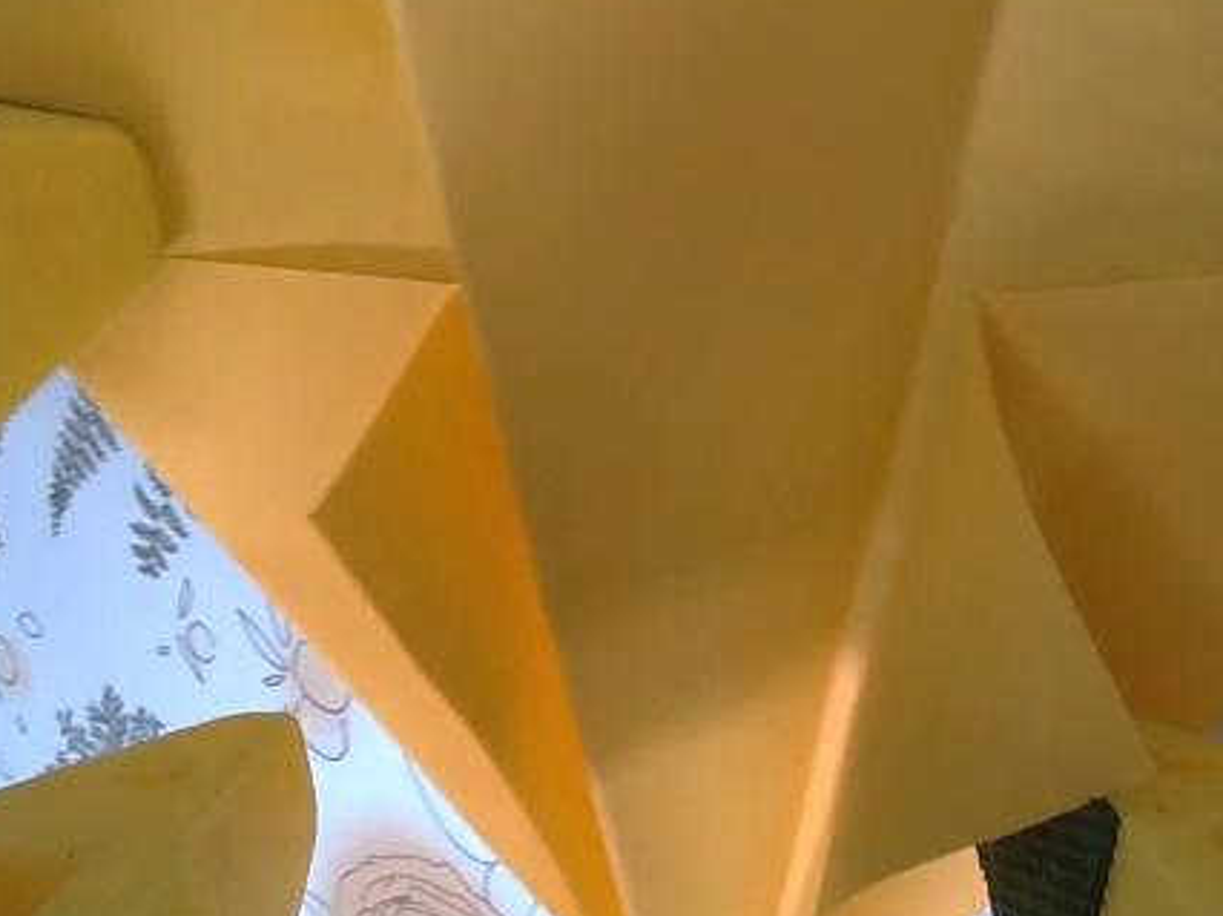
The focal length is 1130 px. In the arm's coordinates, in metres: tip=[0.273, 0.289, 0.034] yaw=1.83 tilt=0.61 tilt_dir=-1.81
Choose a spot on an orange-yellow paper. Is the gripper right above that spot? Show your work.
Orange-yellow paper: pixel (805, 15)
Spot straight below the gripper: (716, 697)
Gap right in the image ≈ 0.009 m
Gap up in the image ≈ 0.060 m
Image right, in the arm's axes = (cos(yaw), sin(yaw)) = (cos(1.83), sin(1.83)) = (-0.256, 0.967)
Image up, in the arm's axes = (-sin(yaw), cos(yaw)) = (-0.967, -0.256)
Move = gap right × image right + gap up × image up = 0.009 × (-0.256, 0.967) + 0.060 × (-0.967, -0.256) = (-0.060, -0.007) m
Goal = tip + move = (0.273, 0.289) + (-0.060, -0.007) = (0.213, 0.282) m
Distance to move = √((-0.060)² + (-0.007)²) = 0.060 m
Lined up (within 0.02 m)? 0.060 ≥ 0.02, so no
